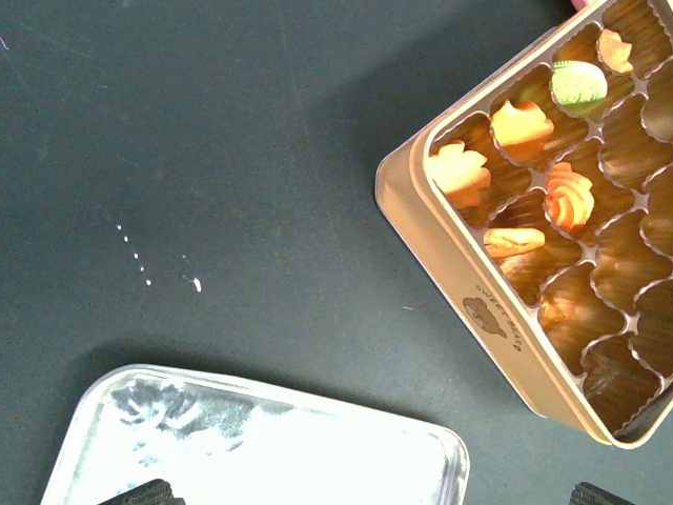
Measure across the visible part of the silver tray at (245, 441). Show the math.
True size ≈ 17.8 cm
Edge pixels: (66, 435), (455, 435)
Apparent size = 455 − 66 = 389 px
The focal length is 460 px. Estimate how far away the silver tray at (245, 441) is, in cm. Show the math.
Distance from the camera = focal length × true size ÷ apparent size = 460 × 17.8 ÷ 389 = 21.0 cm
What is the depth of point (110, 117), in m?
0.198
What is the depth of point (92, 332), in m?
0.192
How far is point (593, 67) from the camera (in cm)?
22.8
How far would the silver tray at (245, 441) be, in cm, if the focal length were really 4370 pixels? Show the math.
Distance from the camera = focal length × true size ÷ apparent size = 4370 × 17.8 ÷ 389 = 200.0 cm
